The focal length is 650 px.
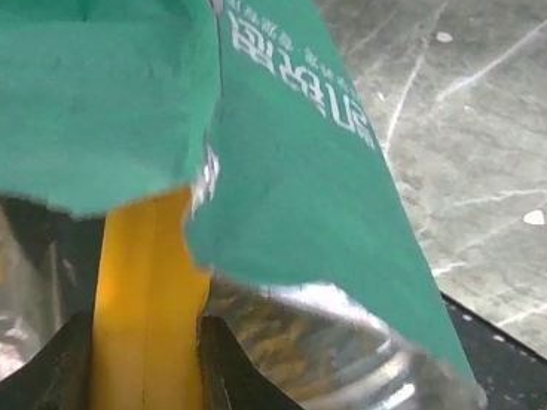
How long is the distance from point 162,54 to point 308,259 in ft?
0.138

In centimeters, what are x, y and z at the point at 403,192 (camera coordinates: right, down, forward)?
(7.4, -0.7, 39.5)

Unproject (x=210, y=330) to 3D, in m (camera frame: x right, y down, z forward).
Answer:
(-0.012, 0.024, 0.122)

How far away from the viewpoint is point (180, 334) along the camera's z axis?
0.118m

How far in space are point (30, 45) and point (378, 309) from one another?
73mm

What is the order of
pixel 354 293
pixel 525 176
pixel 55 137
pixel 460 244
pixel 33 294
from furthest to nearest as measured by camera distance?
1. pixel 460 244
2. pixel 525 176
3. pixel 33 294
4. pixel 354 293
5. pixel 55 137

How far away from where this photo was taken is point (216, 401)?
0.090 meters

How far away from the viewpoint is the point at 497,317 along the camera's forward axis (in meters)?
0.399

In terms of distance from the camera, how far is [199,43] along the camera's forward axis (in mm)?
99

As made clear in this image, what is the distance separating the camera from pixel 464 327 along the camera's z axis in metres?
0.414

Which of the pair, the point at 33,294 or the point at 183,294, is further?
the point at 33,294

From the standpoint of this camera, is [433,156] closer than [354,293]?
No

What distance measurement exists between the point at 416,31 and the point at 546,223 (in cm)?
12.1

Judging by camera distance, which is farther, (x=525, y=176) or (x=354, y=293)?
(x=525, y=176)

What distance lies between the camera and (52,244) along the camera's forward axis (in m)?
0.155

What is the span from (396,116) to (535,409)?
0.198 meters

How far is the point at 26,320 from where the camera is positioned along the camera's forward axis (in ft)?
0.494

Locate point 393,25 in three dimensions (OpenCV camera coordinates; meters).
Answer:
(0.061, -0.094, 0.357)

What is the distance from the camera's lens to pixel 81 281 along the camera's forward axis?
0.153 metres

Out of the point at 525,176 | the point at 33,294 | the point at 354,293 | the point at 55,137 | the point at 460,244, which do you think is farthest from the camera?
the point at 460,244

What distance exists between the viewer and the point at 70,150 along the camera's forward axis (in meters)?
0.086

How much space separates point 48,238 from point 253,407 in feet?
0.293
